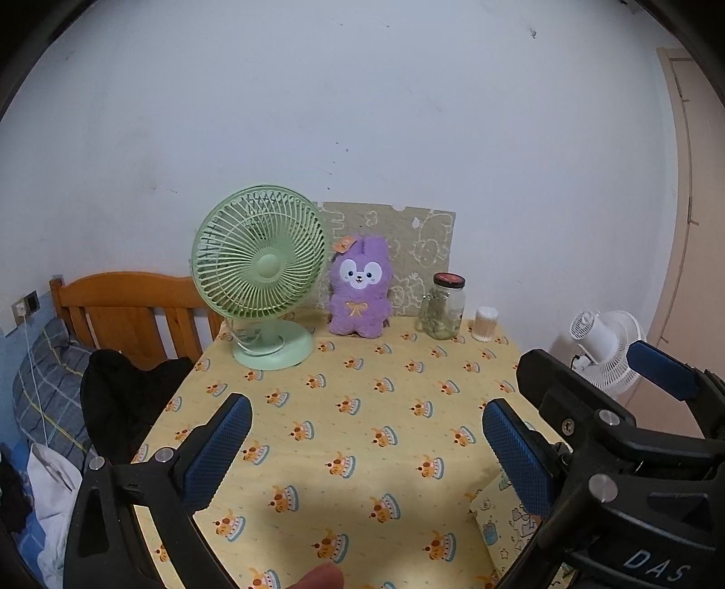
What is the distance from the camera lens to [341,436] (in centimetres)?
36.4

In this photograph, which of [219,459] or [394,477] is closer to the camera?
[219,459]

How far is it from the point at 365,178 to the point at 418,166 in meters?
0.12

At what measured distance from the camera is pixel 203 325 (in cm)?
70.5

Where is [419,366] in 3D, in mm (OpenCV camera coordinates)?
(104, 96, 523)

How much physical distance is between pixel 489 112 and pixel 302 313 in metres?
0.70

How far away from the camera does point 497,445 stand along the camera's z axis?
9.1 centimetres

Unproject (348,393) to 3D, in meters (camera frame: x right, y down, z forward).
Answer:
(-0.028, 0.126, 0.448)

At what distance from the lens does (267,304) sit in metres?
0.41

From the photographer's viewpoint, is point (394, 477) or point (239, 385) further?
point (239, 385)

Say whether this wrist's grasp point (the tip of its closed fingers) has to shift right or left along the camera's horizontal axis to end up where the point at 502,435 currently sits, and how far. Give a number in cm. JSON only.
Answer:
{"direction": "right", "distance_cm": 5.1}

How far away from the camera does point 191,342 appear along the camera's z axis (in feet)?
2.32

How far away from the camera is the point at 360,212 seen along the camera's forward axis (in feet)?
1.99

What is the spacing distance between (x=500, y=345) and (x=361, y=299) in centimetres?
34.3

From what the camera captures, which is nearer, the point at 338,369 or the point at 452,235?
the point at 338,369

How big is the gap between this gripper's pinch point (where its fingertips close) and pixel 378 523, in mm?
225

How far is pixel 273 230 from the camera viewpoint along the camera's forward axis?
0.36 m

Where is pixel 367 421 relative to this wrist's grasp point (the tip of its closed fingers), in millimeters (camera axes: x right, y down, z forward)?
(3, 120, 263)

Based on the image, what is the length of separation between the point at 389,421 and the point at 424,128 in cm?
60.5

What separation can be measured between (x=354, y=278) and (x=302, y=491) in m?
0.42

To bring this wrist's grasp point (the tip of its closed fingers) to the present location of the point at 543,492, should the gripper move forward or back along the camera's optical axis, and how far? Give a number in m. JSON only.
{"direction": "back", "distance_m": 0.074}

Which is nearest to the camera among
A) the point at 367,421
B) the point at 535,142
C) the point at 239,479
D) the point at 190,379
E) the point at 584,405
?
the point at 584,405

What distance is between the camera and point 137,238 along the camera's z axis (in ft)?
1.91

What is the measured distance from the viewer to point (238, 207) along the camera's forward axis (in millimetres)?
325

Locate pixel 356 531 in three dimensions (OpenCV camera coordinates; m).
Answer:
(-0.010, 0.232, 0.236)

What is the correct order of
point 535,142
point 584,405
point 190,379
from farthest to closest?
point 535,142 → point 190,379 → point 584,405

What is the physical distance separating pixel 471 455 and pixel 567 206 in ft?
2.33
